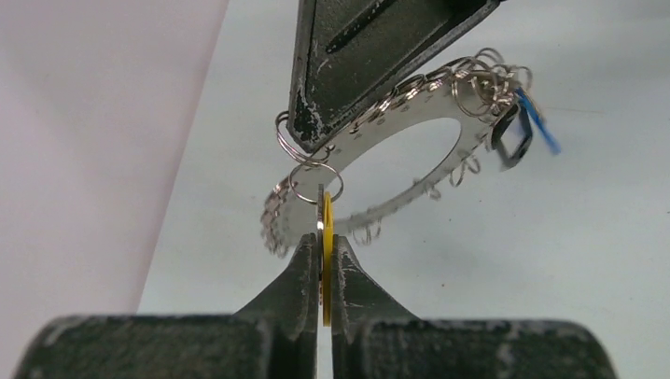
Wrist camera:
1. which is deeper the spot at (x=122, y=289) or the spot at (x=46, y=158)
Tell me briefly.
The spot at (x=122, y=289) is deeper.
2. Along the viewing direction, how far away is the spot at (x=201, y=140)? Roughly is fine. Tell me briefly.
Somewhere near 0.69 m.
3. The spot at (x=368, y=375) is less than 0.02 m from camera, true? Yes or no?
no
